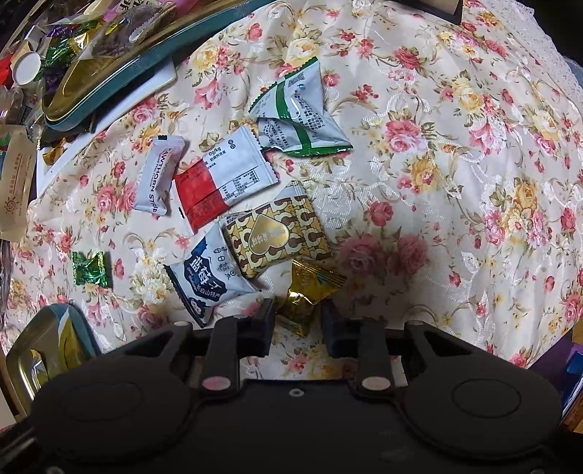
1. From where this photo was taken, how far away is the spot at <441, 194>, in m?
About 0.164 metres.
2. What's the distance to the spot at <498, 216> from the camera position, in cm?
About 16.0 centimetres.
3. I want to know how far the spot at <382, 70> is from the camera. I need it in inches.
About 6.9 inches.
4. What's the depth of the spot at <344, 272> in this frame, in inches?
About 6.9 inches.
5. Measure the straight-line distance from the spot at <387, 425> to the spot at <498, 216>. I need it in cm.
About 18.2 centimetres.
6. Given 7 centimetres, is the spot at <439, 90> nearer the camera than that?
No.
